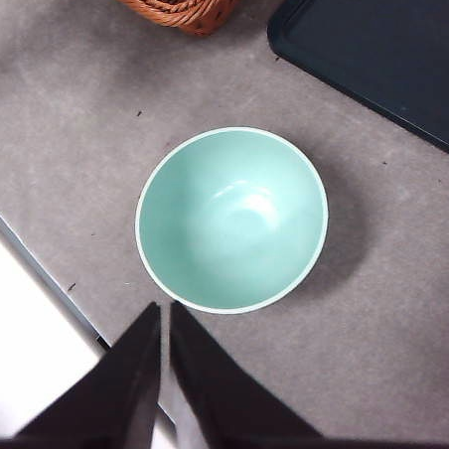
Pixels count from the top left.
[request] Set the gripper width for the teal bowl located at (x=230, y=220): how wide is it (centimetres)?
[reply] Something like 12.1cm.
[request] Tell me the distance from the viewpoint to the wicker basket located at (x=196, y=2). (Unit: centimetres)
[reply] About 32.6cm from the camera.
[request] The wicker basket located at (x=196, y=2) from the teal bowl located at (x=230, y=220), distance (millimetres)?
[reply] Best guess: 160mm.
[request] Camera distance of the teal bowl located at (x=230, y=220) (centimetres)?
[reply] It's 33.1cm away.
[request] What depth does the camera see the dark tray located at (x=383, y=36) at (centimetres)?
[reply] 33.0cm.
